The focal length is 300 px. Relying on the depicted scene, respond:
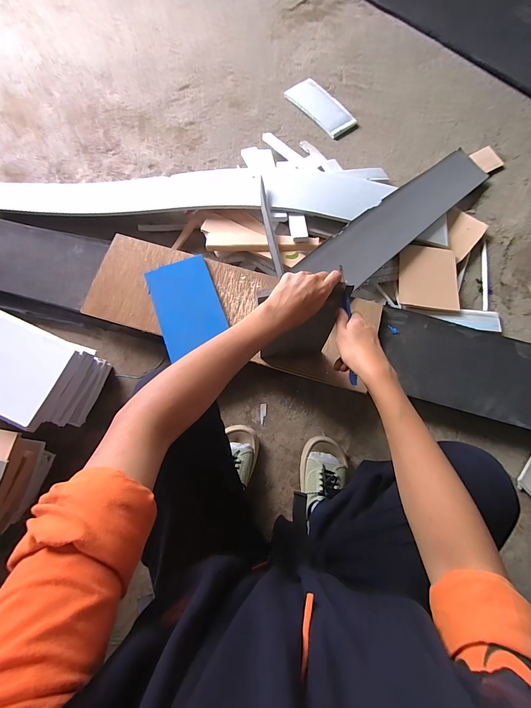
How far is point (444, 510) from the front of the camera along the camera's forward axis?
27.5 cm

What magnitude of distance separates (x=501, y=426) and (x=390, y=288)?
42.0cm

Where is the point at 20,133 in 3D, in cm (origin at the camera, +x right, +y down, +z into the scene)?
(-76.5, -68.8, 95.0)

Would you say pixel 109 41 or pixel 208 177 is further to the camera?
pixel 109 41

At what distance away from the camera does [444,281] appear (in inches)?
32.14

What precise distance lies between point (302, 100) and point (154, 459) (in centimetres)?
121.3

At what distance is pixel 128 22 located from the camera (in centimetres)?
111.4

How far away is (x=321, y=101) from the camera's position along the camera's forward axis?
1012mm

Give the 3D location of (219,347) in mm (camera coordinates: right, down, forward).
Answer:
(-51, -7, 338)

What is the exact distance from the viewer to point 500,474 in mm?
343

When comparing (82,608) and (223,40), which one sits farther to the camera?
(223,40)

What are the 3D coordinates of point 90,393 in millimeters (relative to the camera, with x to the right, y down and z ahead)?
(-398, 91, 692)

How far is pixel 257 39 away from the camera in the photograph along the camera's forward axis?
111.5 cm

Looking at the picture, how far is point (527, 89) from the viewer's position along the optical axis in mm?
1039

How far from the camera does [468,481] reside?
35.7 cm

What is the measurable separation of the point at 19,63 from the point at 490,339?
1.715 metres

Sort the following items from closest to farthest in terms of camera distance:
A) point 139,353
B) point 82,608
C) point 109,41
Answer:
point 82,608
point 139,353
point 109,41

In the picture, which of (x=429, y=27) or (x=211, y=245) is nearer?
(x=211, y=245)

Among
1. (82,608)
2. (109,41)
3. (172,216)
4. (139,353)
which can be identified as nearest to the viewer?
(82,608)

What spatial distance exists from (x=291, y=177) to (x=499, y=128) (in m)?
0.777

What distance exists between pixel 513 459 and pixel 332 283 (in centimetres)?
66.0

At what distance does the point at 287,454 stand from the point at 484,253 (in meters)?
0.804

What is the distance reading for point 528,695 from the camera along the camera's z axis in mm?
168
